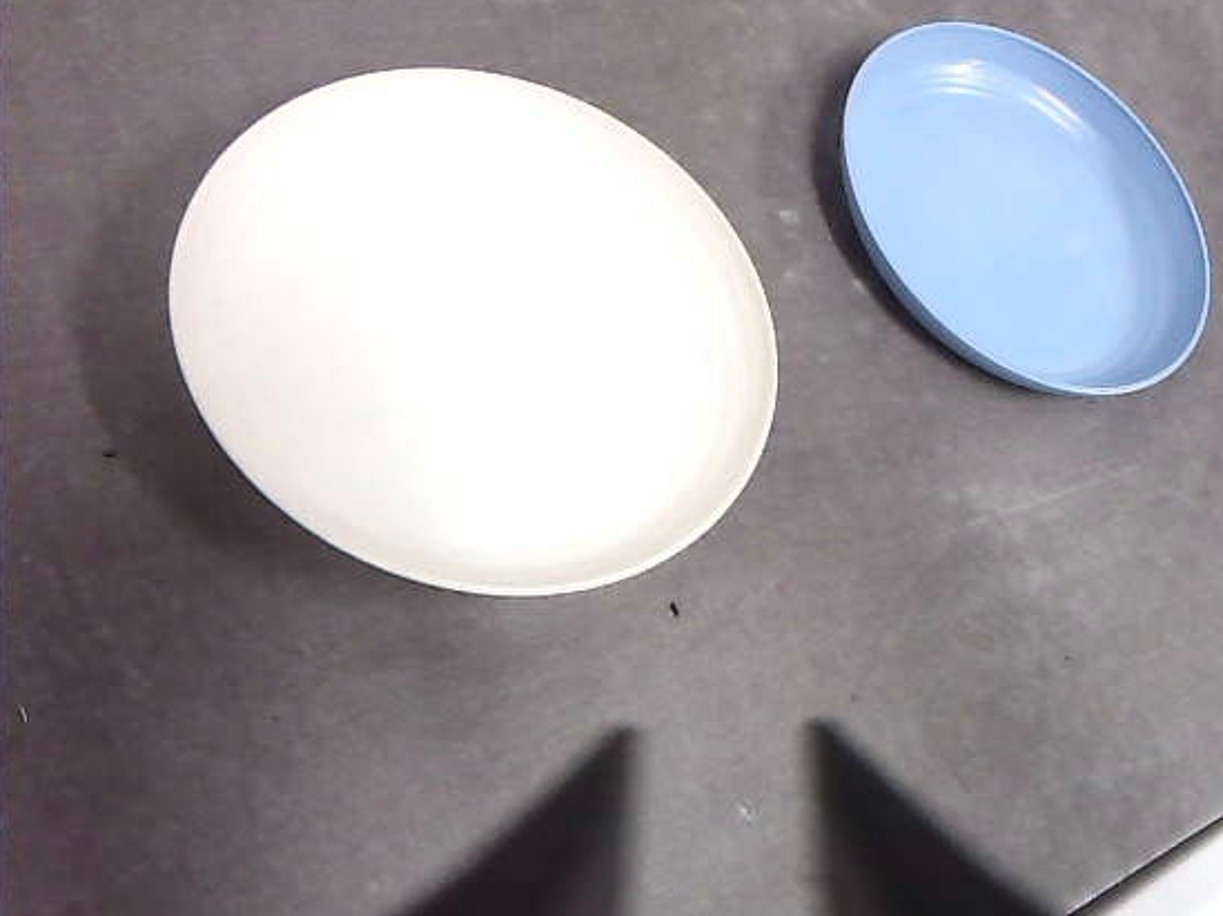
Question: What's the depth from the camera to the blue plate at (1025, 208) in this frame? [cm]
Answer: 49.5 cm

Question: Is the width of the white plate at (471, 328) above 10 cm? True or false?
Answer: True

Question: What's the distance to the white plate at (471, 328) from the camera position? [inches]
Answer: 14.2 in

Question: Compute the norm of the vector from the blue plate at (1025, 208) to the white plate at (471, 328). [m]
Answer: 0.284 m

